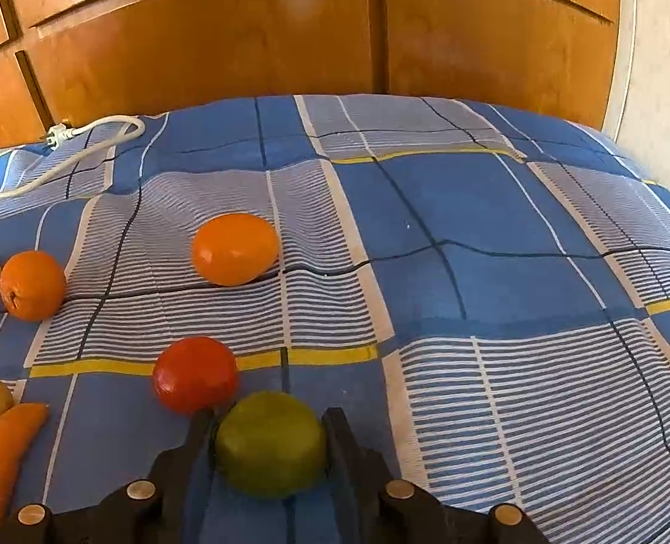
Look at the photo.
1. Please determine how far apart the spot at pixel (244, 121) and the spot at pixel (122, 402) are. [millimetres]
About 264 mm
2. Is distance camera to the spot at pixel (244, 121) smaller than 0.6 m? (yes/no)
Yes
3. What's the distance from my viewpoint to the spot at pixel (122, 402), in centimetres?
About 12.0 cm
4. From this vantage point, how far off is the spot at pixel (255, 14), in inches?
About 12.2 in
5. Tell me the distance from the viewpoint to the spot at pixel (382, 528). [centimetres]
About 6.5 cm
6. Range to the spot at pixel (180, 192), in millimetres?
About 226 mm
